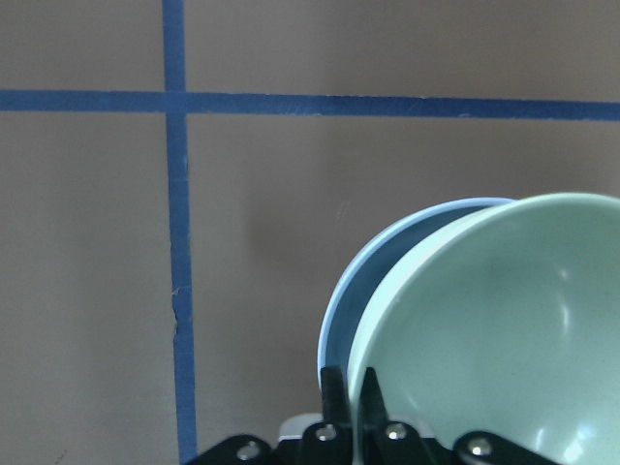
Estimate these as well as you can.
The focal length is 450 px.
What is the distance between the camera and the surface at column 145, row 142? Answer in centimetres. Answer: The distance between the lens and the surface at column 145, row 142 is 21.8 cm.
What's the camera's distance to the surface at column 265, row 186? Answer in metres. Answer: The surface at column 265, row 186 is at a depth of 0.226 m.
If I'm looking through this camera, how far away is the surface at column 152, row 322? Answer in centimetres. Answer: The surface at column 152, row 322 lies at roughly 23.2 cm from the camera.
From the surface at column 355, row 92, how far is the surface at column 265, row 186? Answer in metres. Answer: The vector from the surface at column 355, row 92 to the surface at column 265, row 186 has a length of 0.064 m.
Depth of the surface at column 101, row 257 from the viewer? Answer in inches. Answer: The distance between the lens and the surface at column 101, row 257 is 8.9 in.
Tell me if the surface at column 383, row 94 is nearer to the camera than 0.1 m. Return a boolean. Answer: false
